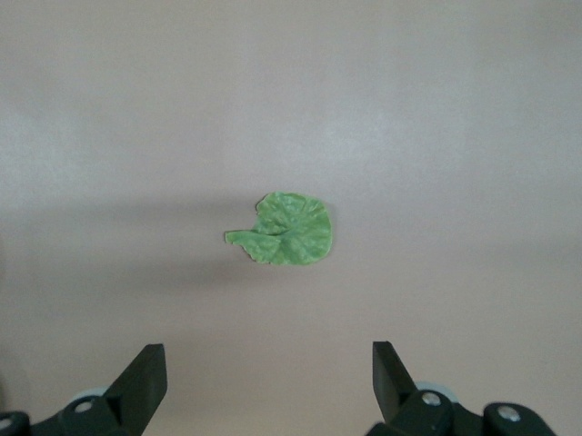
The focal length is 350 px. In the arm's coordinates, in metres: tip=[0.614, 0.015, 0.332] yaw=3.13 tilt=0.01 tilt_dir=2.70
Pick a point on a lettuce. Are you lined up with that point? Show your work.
Lettuce: pixel (286, 229)
Going straight down, the gripper lands at: (281, 234)
Offset right in the picture: about 0.008 m
Offset up in the picture: about 0.007 m
Picture right, in the arm's axes = (cos(yaw), sin(yaw)) = (cos(3.13), sin(3.13)) = (-1.000, 0.012)
Picture up, in the arm's axes = (-sin(yaw), cos(yaw)) = (-0.012, -1.000)
Move = offset right * picture right + offset up * picture up = 0.008 * (-1.000, 0.012) + 0.007 * (-0.012, -1.000) = (-0.008, -0.007) m
New position = tip + move = (0.614, 0.015) + (-0.008, -0.007) = (0.606, 0.008) m
Length of the move = sqrt((-0.008)^2 + (-0.007)^2) = 0.011 m
Lined up (within 0.02 m)? 0.011 < 0.02, so yes
